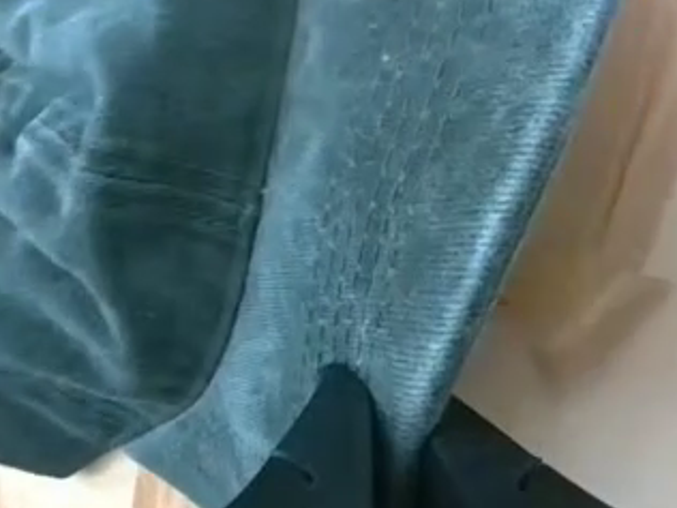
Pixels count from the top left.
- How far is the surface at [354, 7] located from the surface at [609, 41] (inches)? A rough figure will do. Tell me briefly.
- approx 2 in
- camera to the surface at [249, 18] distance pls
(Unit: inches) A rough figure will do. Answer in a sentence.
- The depth is 6 in.
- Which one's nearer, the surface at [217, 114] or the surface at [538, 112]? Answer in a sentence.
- The nearer one is the surface at [538, 112].
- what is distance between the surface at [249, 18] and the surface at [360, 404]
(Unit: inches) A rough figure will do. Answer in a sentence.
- I'd say 4 in.
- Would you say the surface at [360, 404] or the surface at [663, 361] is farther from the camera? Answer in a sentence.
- The surface at [663, 361] is more distant.
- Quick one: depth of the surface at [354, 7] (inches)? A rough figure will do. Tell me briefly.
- Looks like 5 in.
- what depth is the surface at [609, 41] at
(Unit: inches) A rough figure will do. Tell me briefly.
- Close to 6 in.
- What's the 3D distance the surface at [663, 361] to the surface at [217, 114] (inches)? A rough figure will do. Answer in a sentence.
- It's about 4 in.
